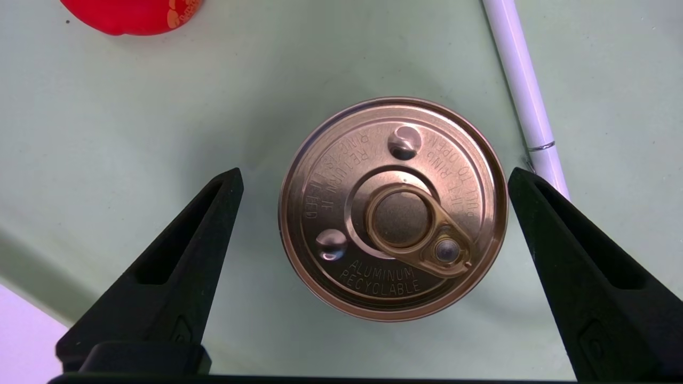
Determine whether the short tin can at column 394, row 208 is narrower than 14 centimeters. Yes or no?

Yes

Work out how far the short tin can at column 394, row 208 is from the camera's viewpoint. Tell me briefly.

Estimated at 10.3 centimeters.

